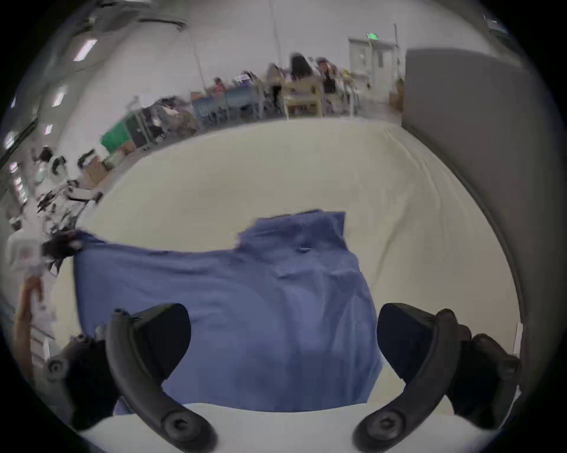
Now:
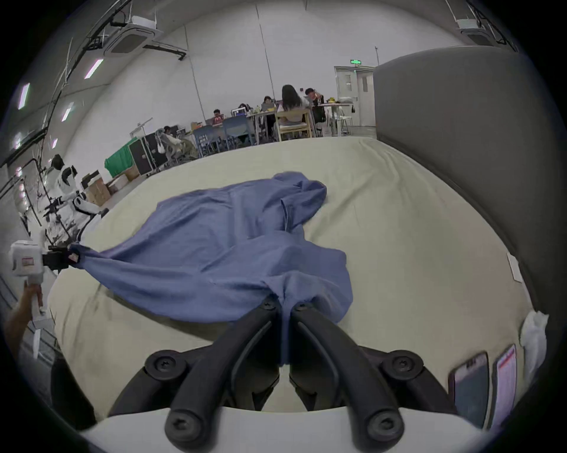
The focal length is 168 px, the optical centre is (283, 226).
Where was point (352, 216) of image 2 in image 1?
[387, 292]
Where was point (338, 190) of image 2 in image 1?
[370, 229]
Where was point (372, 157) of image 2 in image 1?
[407, 161]
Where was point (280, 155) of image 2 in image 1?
[285, 143]
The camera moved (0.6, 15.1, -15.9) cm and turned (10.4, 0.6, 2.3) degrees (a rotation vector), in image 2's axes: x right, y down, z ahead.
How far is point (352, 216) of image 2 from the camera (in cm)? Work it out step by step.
In image 1: (387, 292)
Lens distortion: too large to triangulate
Depth ≈ 34.6 cm
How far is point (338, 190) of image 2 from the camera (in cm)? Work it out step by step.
In image 1: (370, 229)
Lens distortion: too large to triangulate
Depth ≈ 43.9 cm
